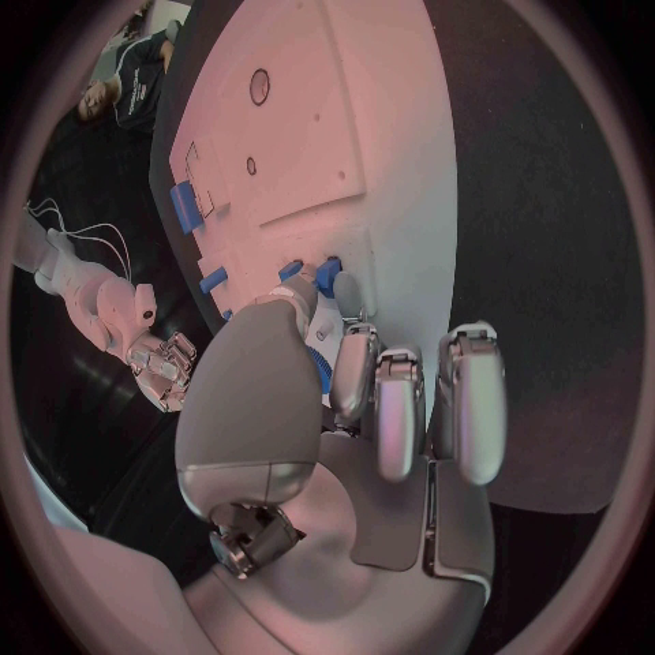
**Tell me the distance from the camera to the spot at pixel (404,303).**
4.8 inches.

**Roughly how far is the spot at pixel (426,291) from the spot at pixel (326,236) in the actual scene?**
2.9 inches.

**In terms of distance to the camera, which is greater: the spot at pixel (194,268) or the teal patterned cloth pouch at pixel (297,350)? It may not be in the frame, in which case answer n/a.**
n/a

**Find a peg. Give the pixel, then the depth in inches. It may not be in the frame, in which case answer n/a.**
(328,277), 4.8 inches

